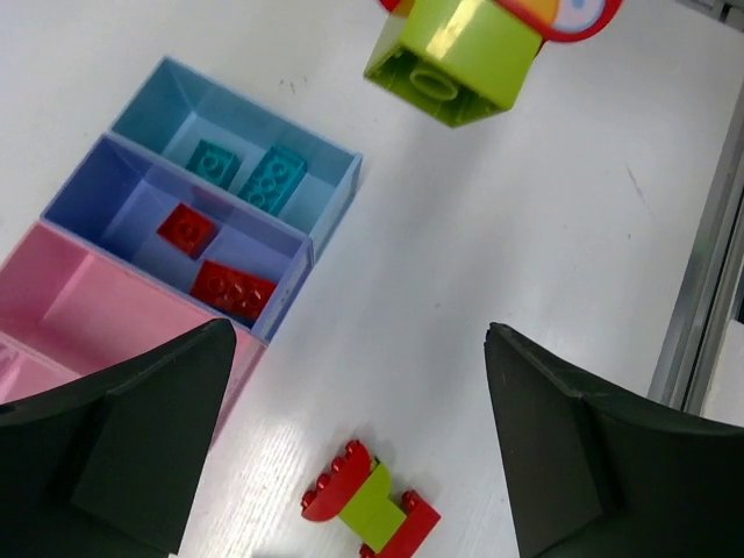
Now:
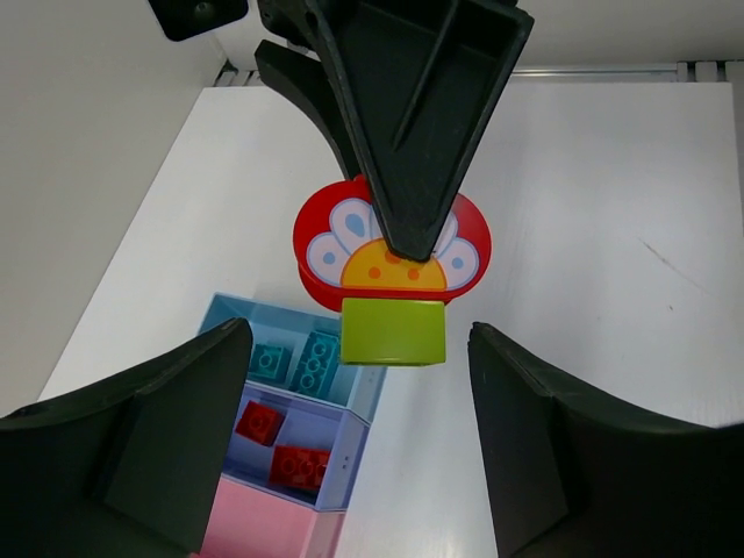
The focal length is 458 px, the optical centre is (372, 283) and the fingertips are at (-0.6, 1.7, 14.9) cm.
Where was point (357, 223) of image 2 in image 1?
out of view
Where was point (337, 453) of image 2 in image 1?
[282, 286]
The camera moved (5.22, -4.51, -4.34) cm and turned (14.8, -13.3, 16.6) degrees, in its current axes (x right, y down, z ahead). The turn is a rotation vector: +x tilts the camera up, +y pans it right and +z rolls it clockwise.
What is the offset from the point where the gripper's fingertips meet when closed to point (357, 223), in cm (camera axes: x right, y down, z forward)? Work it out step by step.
In image 1: out of view, so can't triangulate
Depth by eye ≈ 14.4 cm
Right of the camera = (x - centre x) * depth / focal length = (357 - 372) * 14.4 / 458 = -0.5 cm
Down from the camera = (y - centre y) * depth / focal length = (223 - 283) * 14.4 / 458 = -1.9 cm
Offset = (right, down, depth) - fingertips = (-0.5, -1.9, 14.4) - (-0.6, 1.7, 14.9) = (0.1, -3.6, -0.5) cm
Is that point where the fingertips would close? no
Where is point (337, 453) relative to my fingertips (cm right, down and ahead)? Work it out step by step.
In image 1: (282, 286)
Lens distortion: small
Corrected for the turn = (282, 286) rotated by (-14.8, 13.3, -16.6) degrees = (409, 416)
Shift in x = 409 - 337 = 72 px
Pixels from centre = 409 - 372 = 37 px
Depth = (focal length * move right - pixels from centre * move ahead) / shift = (458 * 5.22 - 37 * (-4.34)) / 72 = (2390.76 - (-160.58)) / 72 = 2551.34 / 72 = 35.4 cm
Right of the camera ≈ -2.7 cm
Down from the camera ≈ 13.3 cm
Offset = (right, down, depth) - fingertips = (-2.7, 13.3, 35.4) - (-0.6, 1.7, 14.9) = (-2.1, 11.6, 20.5) cm
Is that point where the fingertips would close? no
